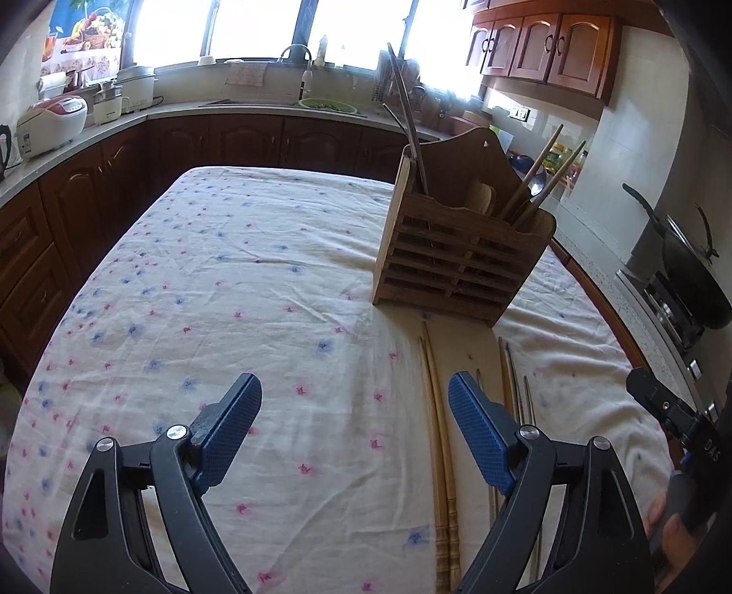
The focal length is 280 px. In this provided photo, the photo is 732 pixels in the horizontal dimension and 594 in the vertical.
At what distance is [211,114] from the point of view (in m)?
0.938

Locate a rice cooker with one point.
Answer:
(52, 123)

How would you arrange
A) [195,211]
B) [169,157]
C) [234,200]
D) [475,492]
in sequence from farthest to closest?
[169,157] → [234,200] → [195,211] → [475,492]

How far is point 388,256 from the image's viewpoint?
0.780 feet

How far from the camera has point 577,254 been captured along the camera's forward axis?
0.454m

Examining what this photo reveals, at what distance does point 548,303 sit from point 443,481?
0.324 metres

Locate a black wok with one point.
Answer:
(695, 269)

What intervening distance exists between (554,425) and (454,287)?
0.172m

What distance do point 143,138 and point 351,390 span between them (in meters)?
1.470

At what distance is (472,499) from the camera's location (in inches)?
5.76

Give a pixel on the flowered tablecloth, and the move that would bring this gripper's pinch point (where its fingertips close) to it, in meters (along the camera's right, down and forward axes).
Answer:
(228, 274), offset (-0.121, -0.060, 0.129)

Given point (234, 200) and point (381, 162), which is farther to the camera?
point (381, 162)

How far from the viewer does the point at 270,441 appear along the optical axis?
0.158m

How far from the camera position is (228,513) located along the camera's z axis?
0.116 meters

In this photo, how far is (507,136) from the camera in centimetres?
98.2

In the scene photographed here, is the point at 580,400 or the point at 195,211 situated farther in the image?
the point at 195,211

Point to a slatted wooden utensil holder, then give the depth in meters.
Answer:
(457, 260), 0.233 meters

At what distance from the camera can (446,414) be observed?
0.196 meters

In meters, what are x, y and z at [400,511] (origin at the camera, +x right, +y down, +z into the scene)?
(0.030, 0.131, 0.138)

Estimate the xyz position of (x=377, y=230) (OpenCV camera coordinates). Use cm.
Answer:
(3.4, -9.7, 38.3)

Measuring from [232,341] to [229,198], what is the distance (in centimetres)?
27.3
